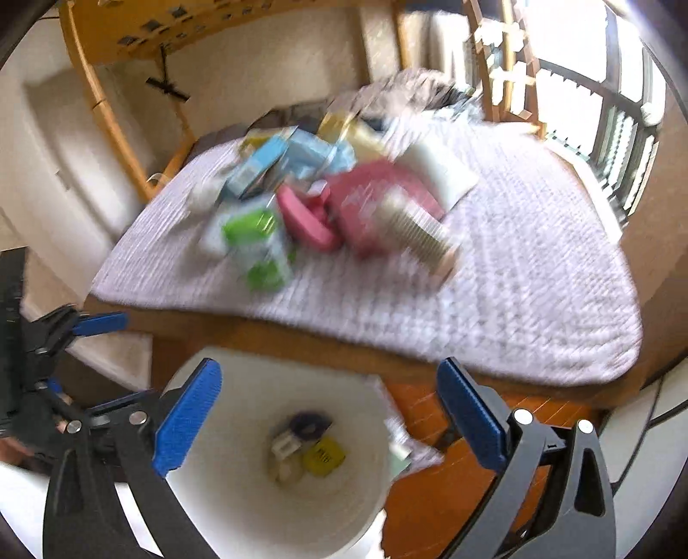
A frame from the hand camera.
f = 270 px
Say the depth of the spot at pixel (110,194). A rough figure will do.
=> It's roughly 115 centimeters from the lens.
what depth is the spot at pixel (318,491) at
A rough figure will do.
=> 37 centimeters or so.
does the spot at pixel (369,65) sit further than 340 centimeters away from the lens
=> no
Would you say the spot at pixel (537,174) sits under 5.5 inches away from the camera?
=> no
